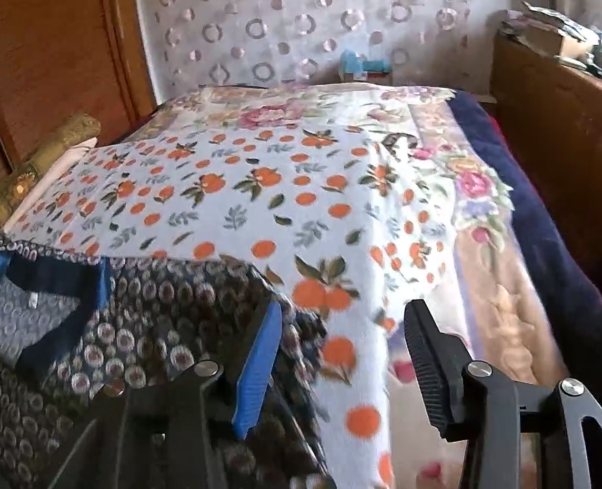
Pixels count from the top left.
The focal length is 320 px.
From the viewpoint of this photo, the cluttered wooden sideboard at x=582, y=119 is 36 in away.
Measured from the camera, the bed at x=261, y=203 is 13 in away.
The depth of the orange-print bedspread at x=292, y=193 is 13 in.
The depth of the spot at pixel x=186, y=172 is 16 in.
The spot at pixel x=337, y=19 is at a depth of 66 in.
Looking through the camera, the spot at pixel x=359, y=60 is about 70 in away.
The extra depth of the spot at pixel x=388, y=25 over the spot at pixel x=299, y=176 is 51 in.
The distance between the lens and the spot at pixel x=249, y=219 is 13 in.
